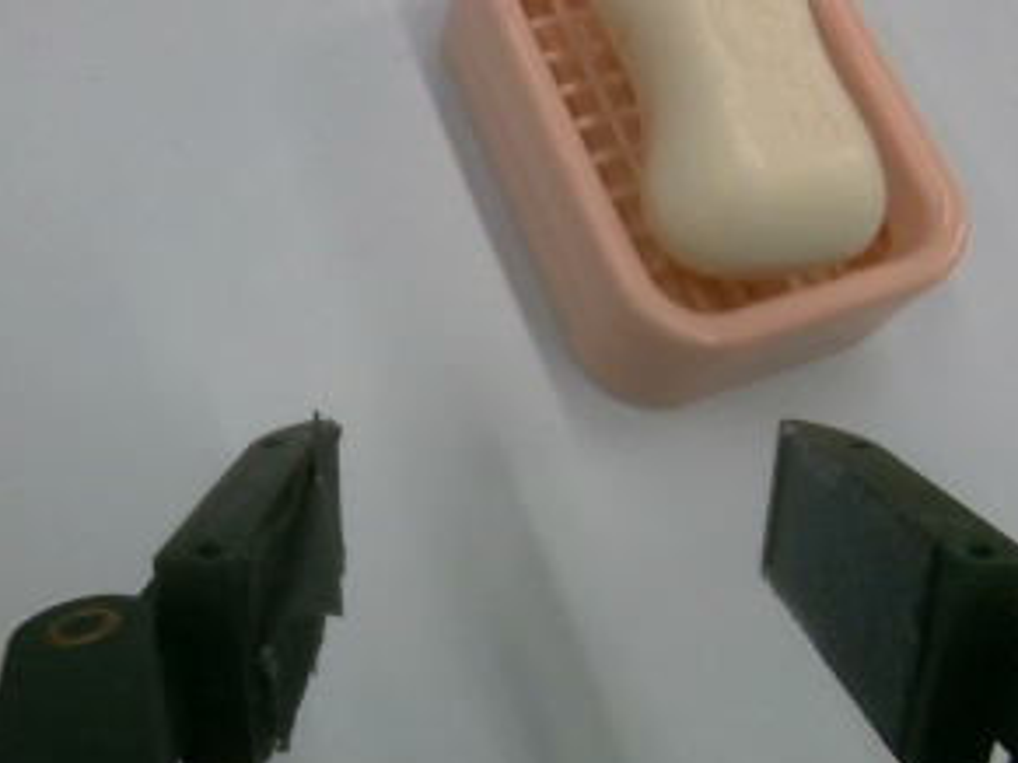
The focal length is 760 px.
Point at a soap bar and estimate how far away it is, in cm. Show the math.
Pixel: (760, 166)
Endpoints: (646, 149), (847, 99)
Span in pixels = sqrt((847 - 646)^2 + (149 - 99)^2) = 207 px
Actual span ≈ 3.9 cm
Depth = focal length * actual span / span in pixels = 760 * 3.9 / 207 = 14.3 cm
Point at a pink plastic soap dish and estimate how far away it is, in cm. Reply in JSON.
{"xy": [680, 334], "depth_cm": 14.4}
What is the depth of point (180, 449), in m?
0.157
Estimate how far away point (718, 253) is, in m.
0.145
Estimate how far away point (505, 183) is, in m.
0.180
